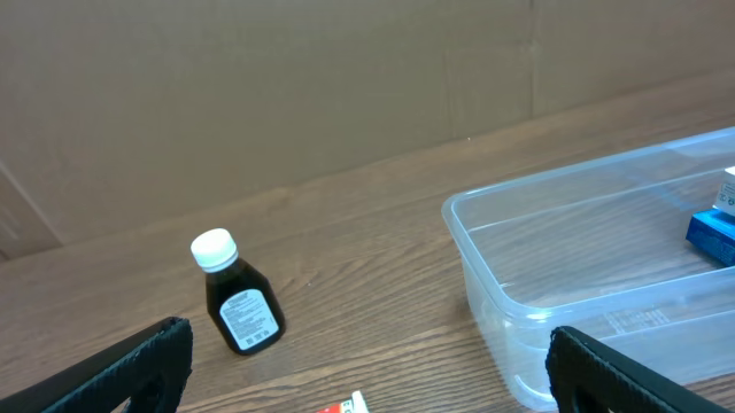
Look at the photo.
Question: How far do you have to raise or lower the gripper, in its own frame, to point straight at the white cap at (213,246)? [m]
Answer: Move 0.07 m down.

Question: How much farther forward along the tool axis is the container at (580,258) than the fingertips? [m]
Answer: I'd say 0.21 m.

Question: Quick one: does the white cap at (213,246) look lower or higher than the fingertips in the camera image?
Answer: In the camera image, the white cap at (213,246) appears higher than the fingertips.

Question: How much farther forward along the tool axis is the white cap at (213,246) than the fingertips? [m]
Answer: I'd say 0.16 m.

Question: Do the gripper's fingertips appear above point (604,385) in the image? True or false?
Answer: True.

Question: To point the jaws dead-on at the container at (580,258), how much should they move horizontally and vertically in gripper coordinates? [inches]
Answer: Go 7 in right and 5 in down.

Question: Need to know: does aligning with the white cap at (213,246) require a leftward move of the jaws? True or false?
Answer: true

